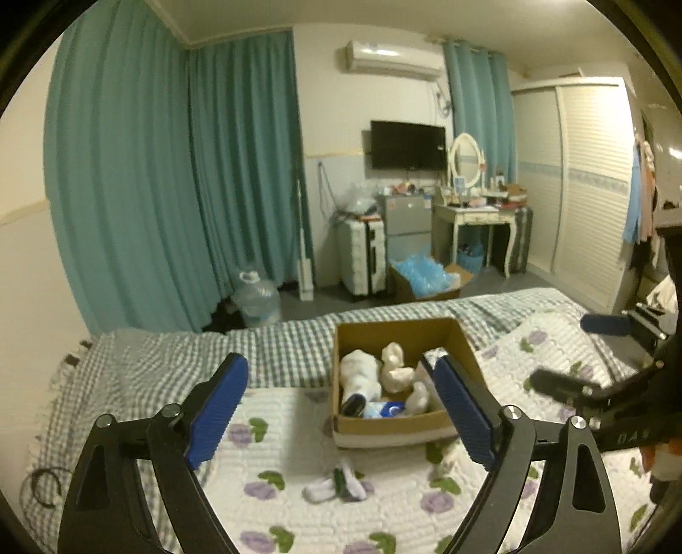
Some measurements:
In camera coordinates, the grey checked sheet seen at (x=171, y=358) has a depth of 516 mm.
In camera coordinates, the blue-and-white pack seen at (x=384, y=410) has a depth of 379 mm.
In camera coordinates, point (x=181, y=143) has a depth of 1475 mm.
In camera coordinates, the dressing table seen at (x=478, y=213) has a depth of 1905 mm.
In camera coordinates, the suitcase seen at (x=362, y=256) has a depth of 1900 mm.
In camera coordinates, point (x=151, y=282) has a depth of 1106 mm.
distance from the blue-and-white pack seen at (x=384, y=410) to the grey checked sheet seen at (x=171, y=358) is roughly 489 mm
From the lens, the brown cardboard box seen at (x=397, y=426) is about 291 mm away.
